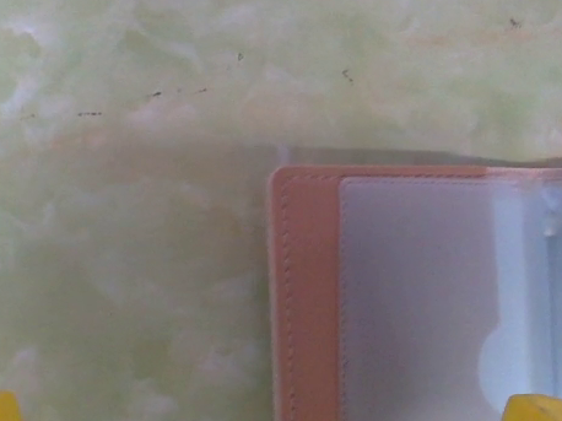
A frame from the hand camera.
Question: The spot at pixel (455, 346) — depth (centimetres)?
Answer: Estimated at 13.1 centimetres.

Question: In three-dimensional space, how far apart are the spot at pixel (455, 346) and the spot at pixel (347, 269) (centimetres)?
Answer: Close to 3.7 centimetres.

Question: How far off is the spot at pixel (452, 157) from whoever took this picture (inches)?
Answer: It's roughly 5.4 inches from the lens.

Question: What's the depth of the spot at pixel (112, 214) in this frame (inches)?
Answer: That's 4.6 inches.

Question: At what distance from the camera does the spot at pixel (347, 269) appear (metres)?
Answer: 0.126 metres, roughly.

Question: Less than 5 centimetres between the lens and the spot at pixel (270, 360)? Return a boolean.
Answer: False

